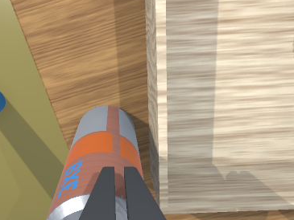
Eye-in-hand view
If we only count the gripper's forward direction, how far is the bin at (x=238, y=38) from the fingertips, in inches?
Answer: 4.7
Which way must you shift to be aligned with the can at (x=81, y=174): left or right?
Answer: left
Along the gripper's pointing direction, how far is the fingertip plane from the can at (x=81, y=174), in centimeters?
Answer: 1.0
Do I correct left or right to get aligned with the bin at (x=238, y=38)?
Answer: right
